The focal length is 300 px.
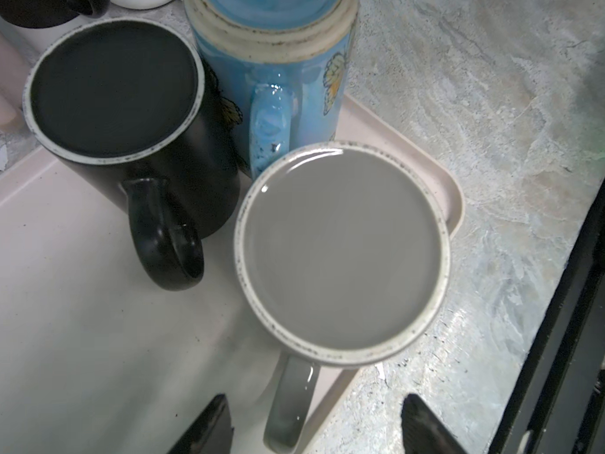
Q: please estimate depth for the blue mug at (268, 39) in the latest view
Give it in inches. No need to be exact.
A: 5in.
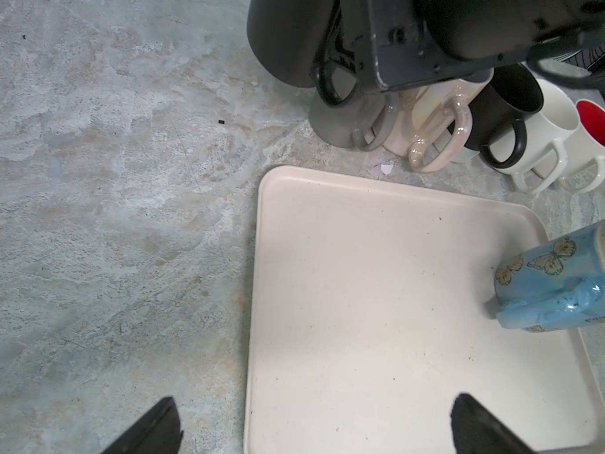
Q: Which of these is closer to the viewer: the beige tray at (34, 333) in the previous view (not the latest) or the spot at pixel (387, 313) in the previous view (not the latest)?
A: The spot at pixel (387, 313) in the previous view (not the latest).
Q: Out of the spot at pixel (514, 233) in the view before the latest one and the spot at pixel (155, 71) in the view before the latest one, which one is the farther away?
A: The spot at pixel (514, 233) in the view before the latest one.
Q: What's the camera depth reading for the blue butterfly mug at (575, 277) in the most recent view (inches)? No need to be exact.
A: 10in.
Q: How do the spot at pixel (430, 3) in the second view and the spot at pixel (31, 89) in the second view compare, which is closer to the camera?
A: The spot at pixel (430, 3) in the second view.
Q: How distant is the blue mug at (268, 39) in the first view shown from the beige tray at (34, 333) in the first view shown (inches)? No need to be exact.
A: 9in.
